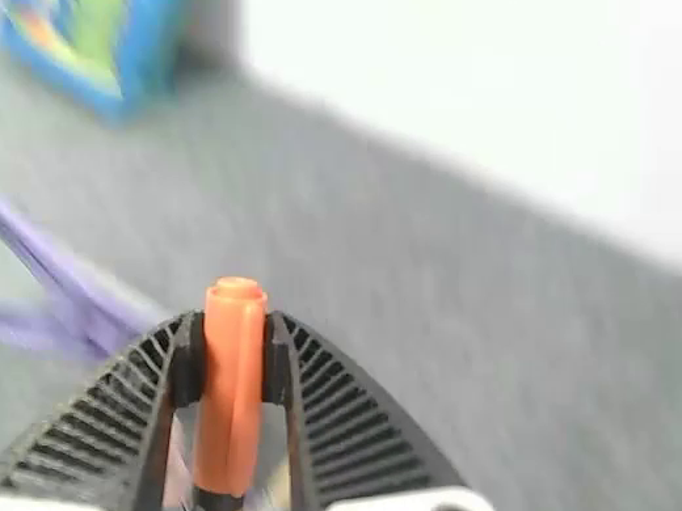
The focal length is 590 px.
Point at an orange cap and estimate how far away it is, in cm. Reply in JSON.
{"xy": [231, 371], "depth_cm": 12.4}
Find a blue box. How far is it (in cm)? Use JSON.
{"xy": [92, 4], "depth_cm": 55.0}
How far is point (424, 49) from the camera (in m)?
0.480
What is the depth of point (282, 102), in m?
0.590
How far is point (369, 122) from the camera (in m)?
0.553
